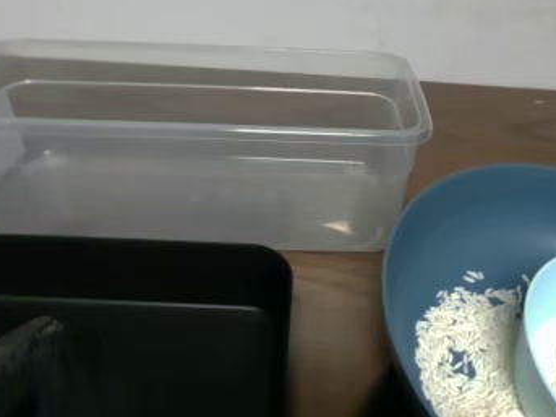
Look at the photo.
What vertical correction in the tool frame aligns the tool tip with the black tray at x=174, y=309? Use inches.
down by 5.8

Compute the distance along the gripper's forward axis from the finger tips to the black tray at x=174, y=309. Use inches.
6.7

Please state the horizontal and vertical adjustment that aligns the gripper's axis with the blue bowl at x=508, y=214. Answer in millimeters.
right by 115 / down by 101

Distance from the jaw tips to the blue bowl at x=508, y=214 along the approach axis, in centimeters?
20.4

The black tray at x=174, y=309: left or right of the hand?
left

